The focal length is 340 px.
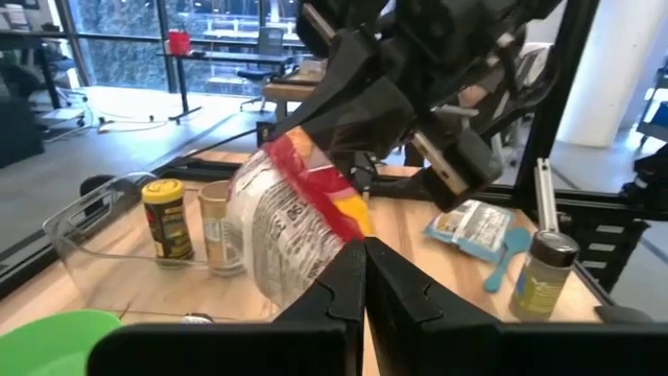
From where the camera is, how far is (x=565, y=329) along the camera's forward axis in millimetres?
35

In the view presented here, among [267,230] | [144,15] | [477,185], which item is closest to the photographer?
[267,230]

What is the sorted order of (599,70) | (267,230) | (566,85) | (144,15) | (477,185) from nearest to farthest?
(267,230) → (477,185) → (566,85) → (599,70) → (144,15)

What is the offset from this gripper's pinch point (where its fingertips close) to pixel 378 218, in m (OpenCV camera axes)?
(0.065, 0.030, 0.495)

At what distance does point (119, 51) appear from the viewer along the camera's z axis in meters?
4.339

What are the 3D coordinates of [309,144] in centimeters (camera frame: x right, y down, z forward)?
(-1.5, -2.6, 18.6)

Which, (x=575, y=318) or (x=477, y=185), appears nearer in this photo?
(x=477, y=185)

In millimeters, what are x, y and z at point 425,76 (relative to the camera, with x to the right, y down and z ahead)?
(54, -70, 205)

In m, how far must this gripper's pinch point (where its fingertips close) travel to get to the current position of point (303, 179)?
0.066

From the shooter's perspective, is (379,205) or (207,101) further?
(207,101)

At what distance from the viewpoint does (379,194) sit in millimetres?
685

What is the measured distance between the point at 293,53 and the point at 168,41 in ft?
4.813

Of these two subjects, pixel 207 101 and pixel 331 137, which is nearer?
pixel 331 137

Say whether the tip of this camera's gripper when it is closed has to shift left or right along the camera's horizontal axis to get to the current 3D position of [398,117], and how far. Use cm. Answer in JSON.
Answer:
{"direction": "right", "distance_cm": 2.6}

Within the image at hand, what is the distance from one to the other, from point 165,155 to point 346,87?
11.351ft

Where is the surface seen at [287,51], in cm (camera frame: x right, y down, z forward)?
(-56.8, -163.4, 394.5)

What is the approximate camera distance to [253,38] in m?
4.018

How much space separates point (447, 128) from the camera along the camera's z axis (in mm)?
202

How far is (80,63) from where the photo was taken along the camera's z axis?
441.1cm

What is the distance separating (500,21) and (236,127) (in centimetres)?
414.4

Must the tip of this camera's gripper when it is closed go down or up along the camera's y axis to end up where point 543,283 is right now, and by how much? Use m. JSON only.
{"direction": "down", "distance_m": 0.083}

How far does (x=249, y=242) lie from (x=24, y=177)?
11.611 ft

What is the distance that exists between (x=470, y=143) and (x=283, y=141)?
0.340 ft

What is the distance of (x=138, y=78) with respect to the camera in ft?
14.720

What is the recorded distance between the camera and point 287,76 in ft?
7.288

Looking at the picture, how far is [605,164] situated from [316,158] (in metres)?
3.873

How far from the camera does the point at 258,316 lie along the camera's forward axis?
386mm
